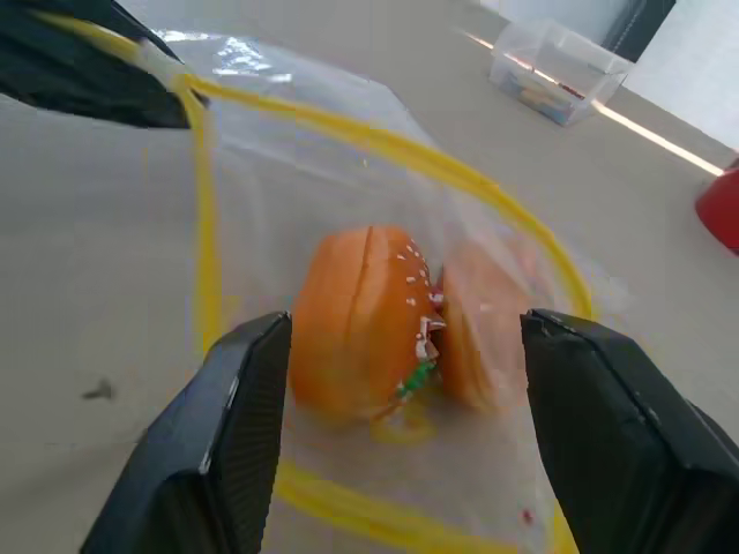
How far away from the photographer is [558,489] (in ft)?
0.262

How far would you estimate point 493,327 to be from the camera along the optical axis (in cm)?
14.9

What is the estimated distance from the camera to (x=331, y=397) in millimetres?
122

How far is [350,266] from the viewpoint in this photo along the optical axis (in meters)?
0.142

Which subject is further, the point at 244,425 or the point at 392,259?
the point at 392,259

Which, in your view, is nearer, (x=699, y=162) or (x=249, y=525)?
(x=249, y=525)

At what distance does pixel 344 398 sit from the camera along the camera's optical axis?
0.121m

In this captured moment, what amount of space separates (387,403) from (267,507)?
5.5 cm

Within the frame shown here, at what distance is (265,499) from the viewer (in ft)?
0.248

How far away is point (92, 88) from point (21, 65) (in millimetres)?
15

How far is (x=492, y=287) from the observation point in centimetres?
16.1

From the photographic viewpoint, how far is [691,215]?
33.7 cm

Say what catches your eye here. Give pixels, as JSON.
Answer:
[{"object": "clear plastic bag", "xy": [382, 173]}]

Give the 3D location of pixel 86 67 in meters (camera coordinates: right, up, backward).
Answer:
(-0.064, 0.049, -0.105)

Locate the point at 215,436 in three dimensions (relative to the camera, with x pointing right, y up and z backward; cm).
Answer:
(-1.9, -2.1, -5.9)

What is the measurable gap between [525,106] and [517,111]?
0.018 metres

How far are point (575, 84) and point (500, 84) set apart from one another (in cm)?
7.0

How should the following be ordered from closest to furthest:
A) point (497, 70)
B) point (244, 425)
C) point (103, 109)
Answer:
1. point (244, 425)
2. point (103, 109)
3. point (497, 70)
